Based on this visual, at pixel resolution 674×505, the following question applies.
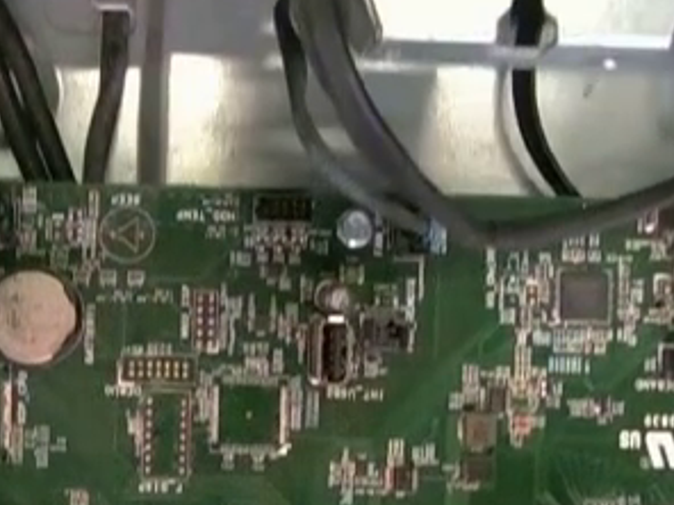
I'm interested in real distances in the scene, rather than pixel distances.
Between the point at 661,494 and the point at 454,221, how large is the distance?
85mm

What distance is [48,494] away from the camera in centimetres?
19.1

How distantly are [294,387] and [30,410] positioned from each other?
0.194ft

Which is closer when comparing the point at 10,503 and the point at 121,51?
the point at 10,503

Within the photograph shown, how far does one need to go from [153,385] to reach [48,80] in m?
0.08

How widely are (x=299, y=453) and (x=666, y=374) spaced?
0.274 feet

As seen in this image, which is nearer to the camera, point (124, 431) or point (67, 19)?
point (124, 431)

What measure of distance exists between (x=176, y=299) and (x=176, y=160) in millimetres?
36

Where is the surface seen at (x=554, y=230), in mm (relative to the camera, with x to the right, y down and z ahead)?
(45, -4, 204)

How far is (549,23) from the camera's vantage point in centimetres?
13.0

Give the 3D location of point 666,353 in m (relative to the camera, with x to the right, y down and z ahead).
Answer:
(0.072, 0.023, 0.215)

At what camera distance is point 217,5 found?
0.22 m

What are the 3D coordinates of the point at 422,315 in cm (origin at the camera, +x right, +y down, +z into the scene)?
(1.8, 1.4, 20.7)

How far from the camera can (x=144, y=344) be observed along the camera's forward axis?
7.74 inches

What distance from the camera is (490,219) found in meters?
0.21

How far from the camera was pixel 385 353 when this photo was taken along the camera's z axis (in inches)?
8.08

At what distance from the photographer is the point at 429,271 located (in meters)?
0.21

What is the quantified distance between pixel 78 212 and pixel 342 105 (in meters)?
0.08

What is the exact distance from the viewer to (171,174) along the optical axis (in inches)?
8.44

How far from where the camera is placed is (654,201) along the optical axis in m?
0.21
